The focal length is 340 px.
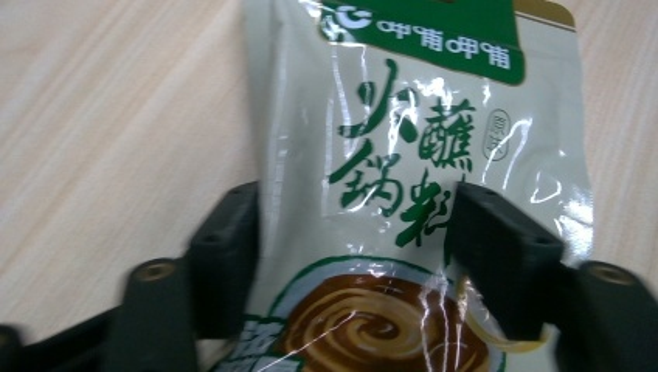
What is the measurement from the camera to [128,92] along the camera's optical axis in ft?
0.405

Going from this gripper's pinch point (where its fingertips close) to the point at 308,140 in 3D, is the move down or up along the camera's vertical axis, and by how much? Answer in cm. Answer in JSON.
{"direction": "up", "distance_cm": 2.1}

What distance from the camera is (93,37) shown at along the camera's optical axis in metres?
0.130

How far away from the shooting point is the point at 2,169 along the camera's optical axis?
0.115 meters

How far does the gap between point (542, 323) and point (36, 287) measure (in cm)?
14.1

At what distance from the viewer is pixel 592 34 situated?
5.26 inches

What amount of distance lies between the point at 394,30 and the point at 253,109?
0.053 meters

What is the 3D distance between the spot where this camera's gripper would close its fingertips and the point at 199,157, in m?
0.058

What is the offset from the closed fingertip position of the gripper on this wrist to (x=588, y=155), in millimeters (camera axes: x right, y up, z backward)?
(79, 18, -1)

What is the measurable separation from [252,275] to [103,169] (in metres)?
0.072

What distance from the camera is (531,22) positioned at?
0.387 feet

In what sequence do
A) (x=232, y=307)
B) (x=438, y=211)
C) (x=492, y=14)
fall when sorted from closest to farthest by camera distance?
(x=232, y=307)
(x=438, y=211)
(x=492, y=14)

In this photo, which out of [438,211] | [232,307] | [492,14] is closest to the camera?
[232,307]

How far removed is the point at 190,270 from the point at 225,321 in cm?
1.4

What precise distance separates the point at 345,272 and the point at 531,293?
0.041 metres

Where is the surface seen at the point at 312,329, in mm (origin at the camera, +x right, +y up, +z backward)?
(-4, -35, -83)

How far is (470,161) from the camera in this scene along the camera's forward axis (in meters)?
0.097

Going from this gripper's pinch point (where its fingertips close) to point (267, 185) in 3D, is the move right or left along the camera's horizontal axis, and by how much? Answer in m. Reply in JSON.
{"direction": "left", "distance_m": 0.027}

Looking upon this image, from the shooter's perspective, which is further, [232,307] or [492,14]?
[492,14]

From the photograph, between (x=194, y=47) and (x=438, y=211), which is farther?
(x=194, y=47)

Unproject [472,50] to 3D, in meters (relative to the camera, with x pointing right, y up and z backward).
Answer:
(0.047, 0.044, -0.109)

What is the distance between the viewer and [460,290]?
87 millimetres

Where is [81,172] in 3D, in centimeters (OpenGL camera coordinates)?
(-8.5, 0.5, -11.5)

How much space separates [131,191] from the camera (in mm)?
113

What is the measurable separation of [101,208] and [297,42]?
0.084m

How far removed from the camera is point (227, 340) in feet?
0.261

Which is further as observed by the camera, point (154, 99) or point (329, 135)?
point (154, 99)
